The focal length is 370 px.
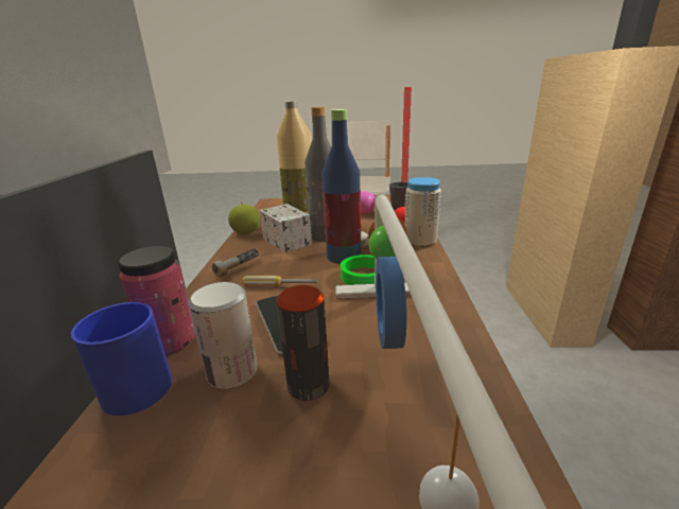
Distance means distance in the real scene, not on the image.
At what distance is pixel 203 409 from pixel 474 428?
35.1 cm

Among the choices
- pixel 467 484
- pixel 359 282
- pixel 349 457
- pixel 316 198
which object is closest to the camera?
pixel 467 484

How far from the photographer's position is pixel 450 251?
102.02 inches

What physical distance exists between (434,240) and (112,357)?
65.4cm

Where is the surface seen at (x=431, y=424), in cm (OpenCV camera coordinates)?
(10.1, 18.7, 40.8)

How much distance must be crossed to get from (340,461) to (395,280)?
19.5 centimetres

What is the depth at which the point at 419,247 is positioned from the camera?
843 millimetres

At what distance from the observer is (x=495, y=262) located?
2416 millimetres

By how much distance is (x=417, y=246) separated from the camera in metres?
0.848

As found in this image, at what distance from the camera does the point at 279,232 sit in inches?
32.74

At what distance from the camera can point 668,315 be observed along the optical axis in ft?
4.975

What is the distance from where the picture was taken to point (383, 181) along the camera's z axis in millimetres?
2599

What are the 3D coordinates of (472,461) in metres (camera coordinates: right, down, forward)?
(0.132, 0.205, 0.367)

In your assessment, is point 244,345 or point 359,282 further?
point 359,282

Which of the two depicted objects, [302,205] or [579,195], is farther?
[579,195]

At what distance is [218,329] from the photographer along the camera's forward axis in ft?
1.395

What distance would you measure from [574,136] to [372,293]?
1259 mm
